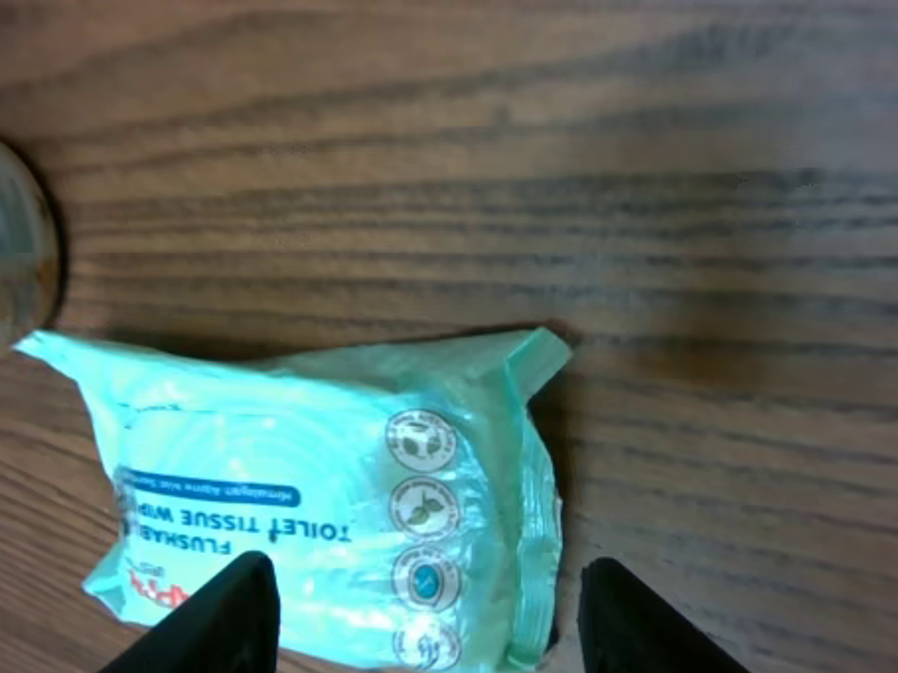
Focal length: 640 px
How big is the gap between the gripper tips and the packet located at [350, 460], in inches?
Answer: 1.6 inches.
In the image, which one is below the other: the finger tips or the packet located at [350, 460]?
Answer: The finger tips.
